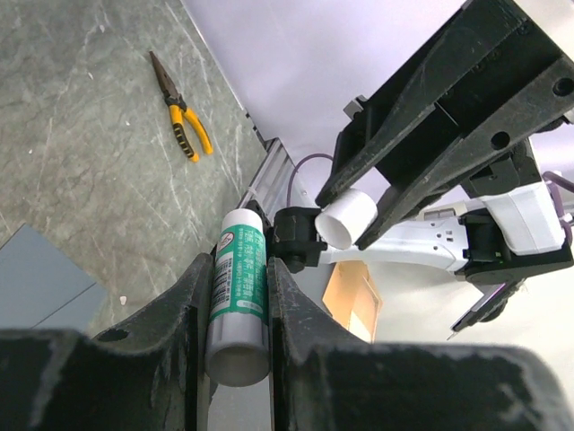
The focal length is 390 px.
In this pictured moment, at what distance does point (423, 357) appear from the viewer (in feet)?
0.112

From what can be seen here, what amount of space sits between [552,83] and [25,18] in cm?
46.5

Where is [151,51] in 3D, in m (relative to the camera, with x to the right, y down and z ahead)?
(-0.192, -0.231, 0.533)

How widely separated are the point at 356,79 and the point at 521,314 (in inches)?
39.43

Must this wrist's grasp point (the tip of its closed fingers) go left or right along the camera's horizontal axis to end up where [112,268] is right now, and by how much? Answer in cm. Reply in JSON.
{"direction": "left", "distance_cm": 17.9}

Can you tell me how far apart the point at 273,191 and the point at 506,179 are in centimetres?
48.6

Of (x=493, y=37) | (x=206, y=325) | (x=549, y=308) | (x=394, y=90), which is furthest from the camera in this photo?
(x=549, y=308)

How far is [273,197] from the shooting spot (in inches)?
29.84

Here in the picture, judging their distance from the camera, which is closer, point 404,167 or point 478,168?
point 478,168

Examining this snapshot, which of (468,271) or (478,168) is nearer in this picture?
(478,168)

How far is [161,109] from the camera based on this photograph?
534 mm

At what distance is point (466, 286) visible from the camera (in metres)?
1.215

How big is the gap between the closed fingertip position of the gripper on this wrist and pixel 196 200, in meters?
0.433

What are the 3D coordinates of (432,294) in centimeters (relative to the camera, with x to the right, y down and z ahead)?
(46.7, 25.7, 128.0)

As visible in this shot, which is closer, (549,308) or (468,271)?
(468,271)

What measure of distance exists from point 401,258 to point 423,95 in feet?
1.281

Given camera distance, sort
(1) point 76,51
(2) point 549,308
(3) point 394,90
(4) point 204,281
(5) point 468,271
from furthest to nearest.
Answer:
1. (2) point 549,308
2. (5) point 468,271
3. (1) point 76,51
4. (3) point 394,90
5. (4) point 204,281

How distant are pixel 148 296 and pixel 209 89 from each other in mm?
363

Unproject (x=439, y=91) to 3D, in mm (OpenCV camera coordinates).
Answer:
(70, -58, 185)

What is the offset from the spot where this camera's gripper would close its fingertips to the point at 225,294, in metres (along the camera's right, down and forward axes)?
(0.000, 0.002, -0.047)

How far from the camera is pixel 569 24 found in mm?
186

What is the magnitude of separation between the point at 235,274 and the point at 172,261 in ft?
1.316

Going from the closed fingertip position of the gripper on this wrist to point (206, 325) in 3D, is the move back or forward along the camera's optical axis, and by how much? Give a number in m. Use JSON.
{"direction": "back", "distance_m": 0.067}

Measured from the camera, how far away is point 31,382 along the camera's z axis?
3.0 centimetres

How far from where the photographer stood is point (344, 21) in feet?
2.071

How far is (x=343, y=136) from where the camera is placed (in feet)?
0.739

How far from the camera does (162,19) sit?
1.882 feet
